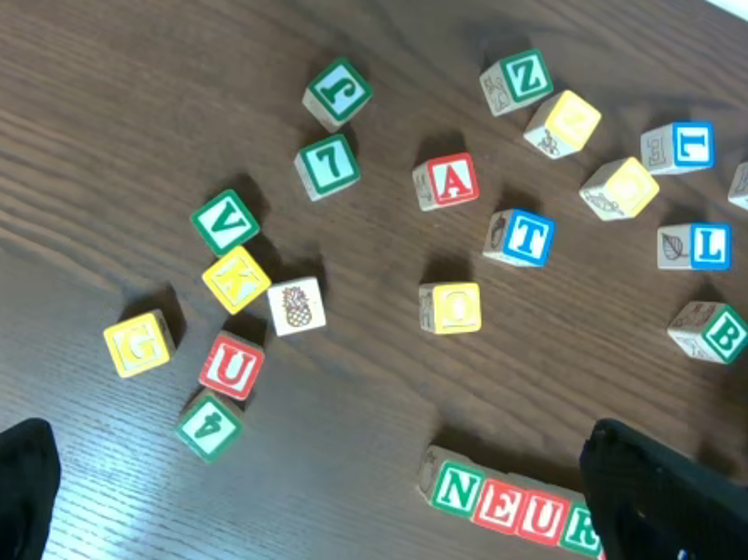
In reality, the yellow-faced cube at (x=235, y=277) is 2.9 cm wide.
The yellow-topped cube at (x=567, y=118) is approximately 3.8 cm in width.
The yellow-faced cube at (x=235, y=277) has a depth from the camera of 32.0 cm.
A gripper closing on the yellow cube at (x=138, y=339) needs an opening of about 3.5 cm.
